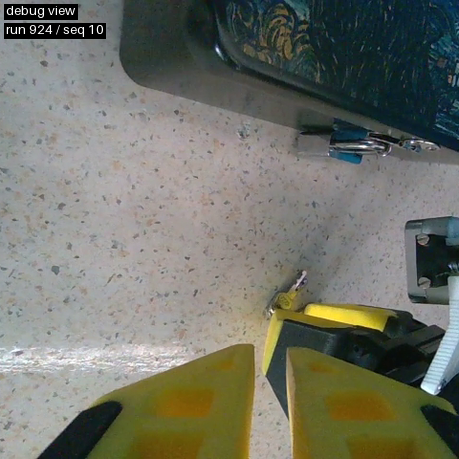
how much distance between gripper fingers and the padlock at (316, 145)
Approximately 14.6 centimeters
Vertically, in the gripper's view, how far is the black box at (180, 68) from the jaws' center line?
Up by 6.4 centimeters
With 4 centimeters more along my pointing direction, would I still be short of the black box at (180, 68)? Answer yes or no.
Yes
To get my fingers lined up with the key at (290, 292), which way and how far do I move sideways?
Right by 1.3 centimeters
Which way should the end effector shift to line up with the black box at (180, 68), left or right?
Left
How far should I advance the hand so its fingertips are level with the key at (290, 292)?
Approximately 13.9 centimeters
